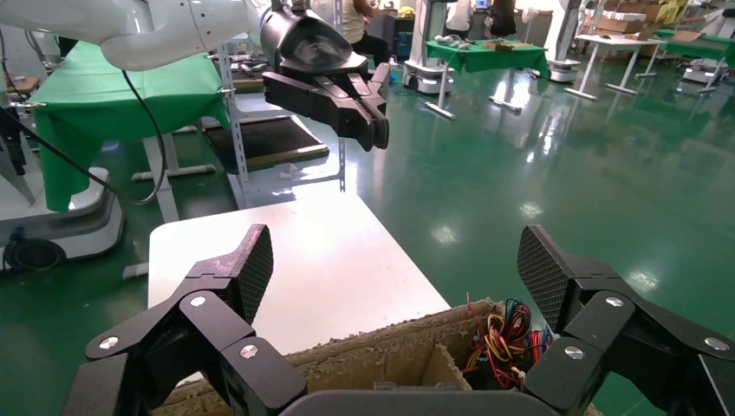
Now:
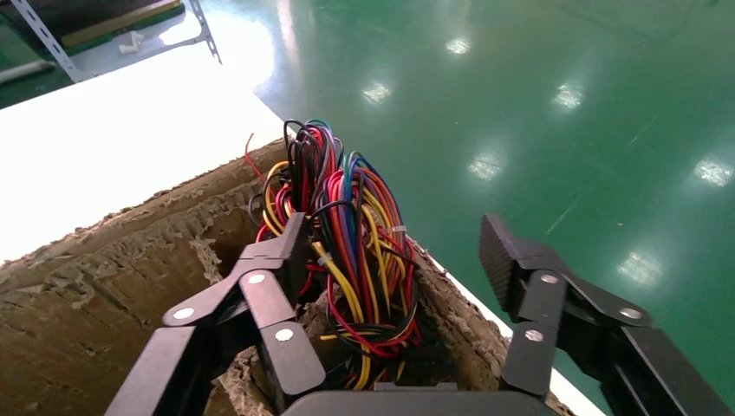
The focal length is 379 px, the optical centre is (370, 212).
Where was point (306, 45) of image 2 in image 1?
[406, 192]
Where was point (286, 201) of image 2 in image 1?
[500, 336]
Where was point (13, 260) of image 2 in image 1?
[367, 332]
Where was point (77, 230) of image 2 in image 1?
[392, 325]
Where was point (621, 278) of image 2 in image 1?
out of view
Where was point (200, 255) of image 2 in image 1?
[444, 352]
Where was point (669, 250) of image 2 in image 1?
out of view
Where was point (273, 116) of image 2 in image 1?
[409, 260]
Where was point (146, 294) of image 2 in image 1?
[398, 366]
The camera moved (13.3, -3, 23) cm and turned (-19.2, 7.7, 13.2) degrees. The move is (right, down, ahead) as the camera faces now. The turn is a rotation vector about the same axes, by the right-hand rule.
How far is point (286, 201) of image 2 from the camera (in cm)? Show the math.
In image 1: (500, 336)
Lens distortion: small
Without the rotation = (500, 336) rotated by (19.2, -7.7, -13.2) degrees = (450, 179)
Parallax in x = 450 - 286 = 164 px
Pixels from centre = 450 - 370 = 80 px
Depth = (focal length × move right - pixels from centre × move ahead) / parallax = (379 × 13.3 - 80 × 23) / 164 = (5040.7 - 1840) / 164 = 3200.7 / 164 = 19.5 cm
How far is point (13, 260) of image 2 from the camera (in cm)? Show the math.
In image 1: (367, 332)
Lens distortion: small
Without the rotation = (367, 332) rotated by (19.2, -7.7, -13.2) degrees = (329, 206)
Parallax in x = 329 - 13 = 316 px
Pixels from centre = 329 - 370 = -41 px
Depth = (focal length × move right - pixels from centre × move ahead) / parallax = (379 × 13.3 - (-41) × 23) / 316 = (5040.7 - (-943)) / 316 = 5983.7 / 316 = 18.9 cm
